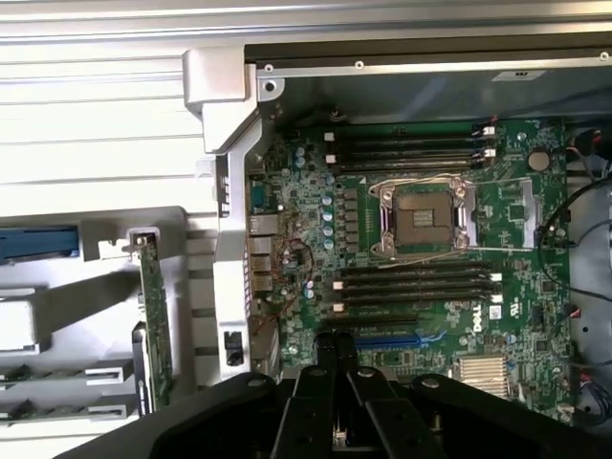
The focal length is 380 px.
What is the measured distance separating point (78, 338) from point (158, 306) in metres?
0.115

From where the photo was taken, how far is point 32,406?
37.1 cm

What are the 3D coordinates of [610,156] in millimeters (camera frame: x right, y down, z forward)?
(283, -72, 346)

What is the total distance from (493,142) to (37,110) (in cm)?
44.3

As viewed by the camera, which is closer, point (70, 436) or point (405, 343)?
point (405, 343)

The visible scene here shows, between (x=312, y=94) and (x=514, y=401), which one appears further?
(x=514, y=401)

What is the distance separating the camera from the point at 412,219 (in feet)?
1.175

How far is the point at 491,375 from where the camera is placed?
357 millimetres

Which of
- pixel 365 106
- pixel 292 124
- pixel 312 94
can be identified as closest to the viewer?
pixel 312 94

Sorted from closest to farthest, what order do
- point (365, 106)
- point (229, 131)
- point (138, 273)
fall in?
point (229, 131) < point (365, 106) < point (138, 273)

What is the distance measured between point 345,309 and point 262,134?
193 mm

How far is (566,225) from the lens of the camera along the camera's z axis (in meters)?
0.358

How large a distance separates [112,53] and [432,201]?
13.61 inches

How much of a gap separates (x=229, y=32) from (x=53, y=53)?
17.7cm

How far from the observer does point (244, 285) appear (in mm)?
212

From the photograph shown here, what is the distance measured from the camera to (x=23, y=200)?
0.373 meters

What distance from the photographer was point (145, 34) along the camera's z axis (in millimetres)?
368

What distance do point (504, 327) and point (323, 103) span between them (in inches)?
10.74

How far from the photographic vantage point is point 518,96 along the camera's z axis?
282 mm

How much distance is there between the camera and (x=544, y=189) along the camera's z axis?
35.9 centimetres

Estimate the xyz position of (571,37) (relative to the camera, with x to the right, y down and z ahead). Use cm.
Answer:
(15.3, -11.2, 21.4)

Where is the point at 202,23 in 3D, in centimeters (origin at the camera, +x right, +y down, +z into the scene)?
(-10.1, -20.7, 36.7)

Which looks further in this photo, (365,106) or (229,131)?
(365,106)
